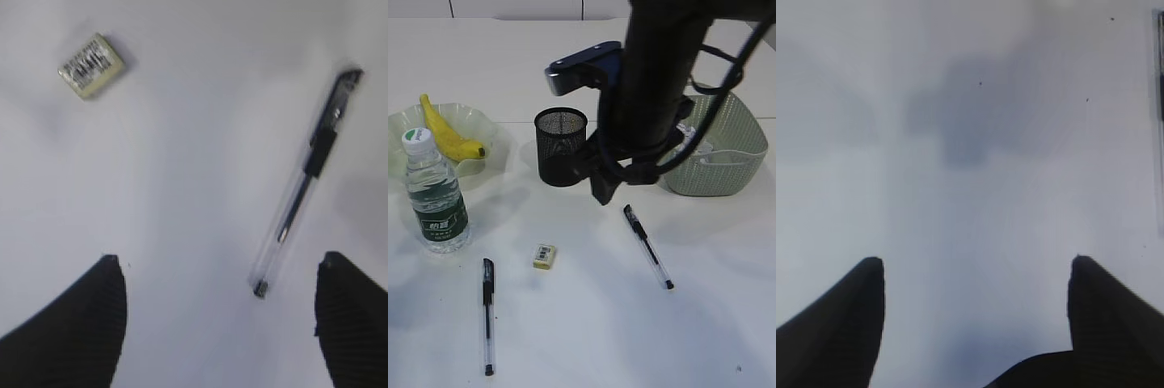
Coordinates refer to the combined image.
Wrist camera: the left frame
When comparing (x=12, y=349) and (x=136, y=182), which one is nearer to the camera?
(x=12, y=349)

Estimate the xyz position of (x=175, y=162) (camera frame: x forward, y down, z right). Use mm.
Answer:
(263, -20, -11)

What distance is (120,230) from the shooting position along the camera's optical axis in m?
0.272

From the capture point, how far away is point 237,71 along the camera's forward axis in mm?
252

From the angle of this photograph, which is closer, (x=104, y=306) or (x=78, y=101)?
(x=104, y=306)

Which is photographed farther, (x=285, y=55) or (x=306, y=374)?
(x=306, y=374)

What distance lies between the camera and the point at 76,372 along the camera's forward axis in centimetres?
8.5

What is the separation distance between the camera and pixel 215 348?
28.6 centimetres

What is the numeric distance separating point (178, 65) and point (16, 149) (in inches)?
4.35

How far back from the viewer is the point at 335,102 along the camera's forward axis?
24.7 cm

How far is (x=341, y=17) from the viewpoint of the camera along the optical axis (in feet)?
0.802

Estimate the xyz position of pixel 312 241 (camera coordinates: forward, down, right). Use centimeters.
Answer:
(27.0, 3.1, 7.7)

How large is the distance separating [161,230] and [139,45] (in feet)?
0.374

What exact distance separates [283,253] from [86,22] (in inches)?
7.35

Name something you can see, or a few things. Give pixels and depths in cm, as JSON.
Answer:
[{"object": "eraser", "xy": [93, 65], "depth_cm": 24.3}]

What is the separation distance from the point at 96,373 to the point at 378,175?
0.221 metres

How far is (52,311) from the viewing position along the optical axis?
3.55 inches

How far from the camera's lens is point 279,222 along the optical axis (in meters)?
0.268
